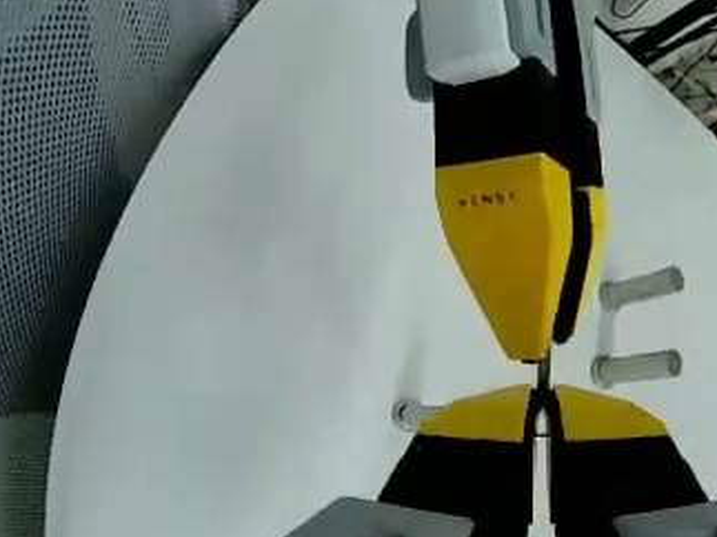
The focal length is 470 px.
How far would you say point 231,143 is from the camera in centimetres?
24.4

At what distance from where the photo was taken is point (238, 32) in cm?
25.6

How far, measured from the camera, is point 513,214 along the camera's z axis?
3.76 inches

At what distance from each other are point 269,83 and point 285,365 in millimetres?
154

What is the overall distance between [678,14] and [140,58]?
31.08 inches

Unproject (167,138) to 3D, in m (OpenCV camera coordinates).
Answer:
(-0.105, -0.061, 0.229)

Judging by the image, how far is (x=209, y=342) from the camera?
21.9 centimetres

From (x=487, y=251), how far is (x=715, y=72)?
2.31 meters

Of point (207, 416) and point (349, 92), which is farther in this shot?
point (349, 92)

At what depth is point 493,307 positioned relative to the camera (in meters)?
0.11

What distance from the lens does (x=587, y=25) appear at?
0.412 feet

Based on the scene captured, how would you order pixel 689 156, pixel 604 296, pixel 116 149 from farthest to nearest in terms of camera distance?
pixel 689 156 > pixel 604 296 > pixel 116 149

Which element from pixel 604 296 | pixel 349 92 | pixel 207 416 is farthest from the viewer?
pixel 604 296

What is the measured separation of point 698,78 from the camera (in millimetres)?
1630

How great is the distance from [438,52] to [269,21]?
21.7 centimetres

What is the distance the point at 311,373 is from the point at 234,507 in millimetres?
81

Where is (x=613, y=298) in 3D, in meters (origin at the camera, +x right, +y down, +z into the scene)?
(0.186, 0.027, 0.313)

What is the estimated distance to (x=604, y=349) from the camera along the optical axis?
1.025ft

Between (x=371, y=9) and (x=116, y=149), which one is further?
(x=371, y=9)

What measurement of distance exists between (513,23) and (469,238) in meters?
0.05

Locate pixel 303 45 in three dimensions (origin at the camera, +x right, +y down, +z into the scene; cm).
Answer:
(-4.2, -13.4, 27.2)

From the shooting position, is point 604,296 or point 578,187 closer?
point 578,187

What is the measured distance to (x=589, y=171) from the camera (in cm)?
12.2
